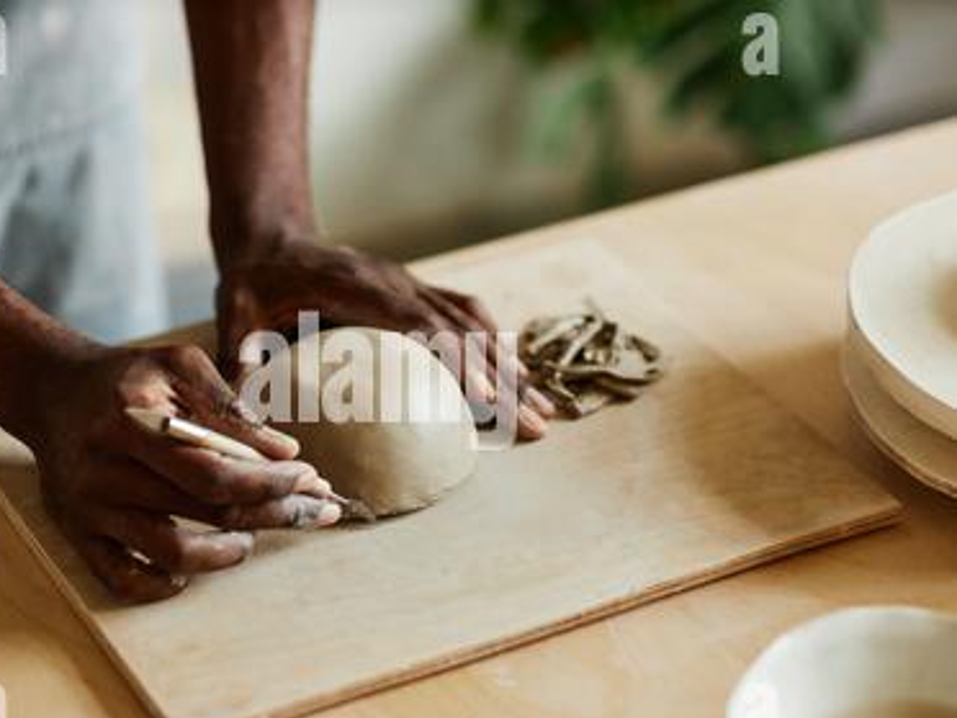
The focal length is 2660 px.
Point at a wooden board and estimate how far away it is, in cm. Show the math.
Position in the image: (482, 536)
Edges: (104, 644), (814, 436)
Span in pixels = sqrt((814 - 104)**2 + (644 - 436)**2) = 740 px
True span ~ 40.0 cm
Distance from the camera = focal length * true span / span in pixels = 2660 * 40.0 / 740 = 143.8 cm
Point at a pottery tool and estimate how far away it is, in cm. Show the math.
Position in the image: (227, 449)
Edges: (129, 407), (374, 518)
Span in pixels = sqrt((374 - 129)**2 + (518 - 407)**2) = 269 px
True span ~ 14.2 cm
Distance from the camera = focal length * true span / span in pixels = 2660 * 14.2 / 269 = 140.4 cm
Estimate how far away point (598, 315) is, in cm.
163.5
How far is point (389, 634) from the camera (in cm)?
138.5
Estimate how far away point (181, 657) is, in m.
1.377
